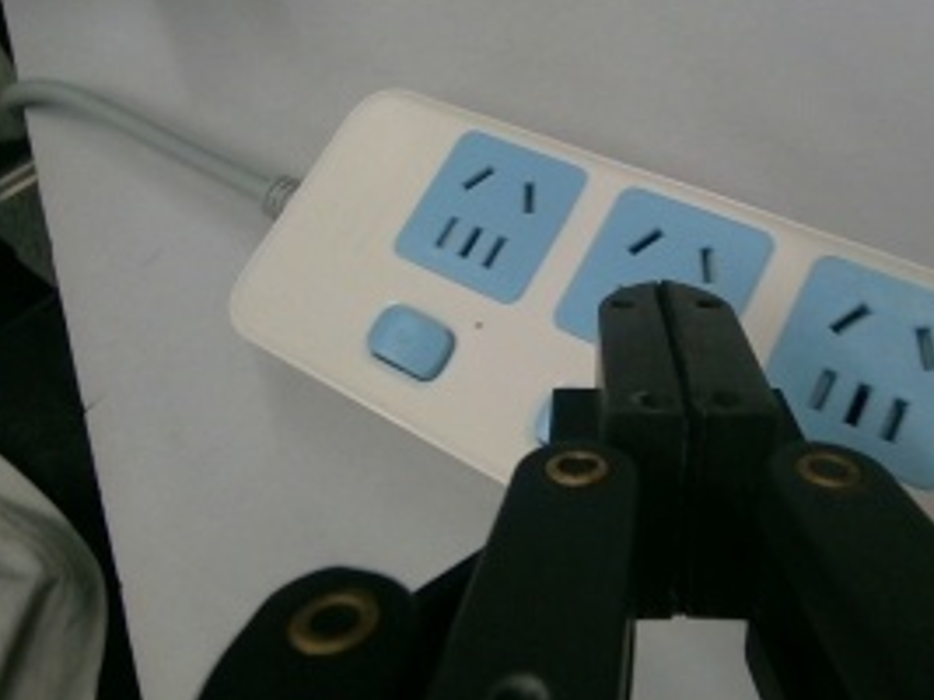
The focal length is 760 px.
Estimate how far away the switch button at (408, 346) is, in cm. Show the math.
True span ≈ 1.2 cm
Edges: (397, 369), (424, 316)
Apparent span = √((424 - 397)² + (369 - 316)²) = 59 px
Depth = focal length × true span / apparent span = 760 × 1.2 / 59 = 15.5 cm
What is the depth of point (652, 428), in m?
0.071
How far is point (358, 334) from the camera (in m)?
0.163
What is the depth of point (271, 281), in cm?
17.4
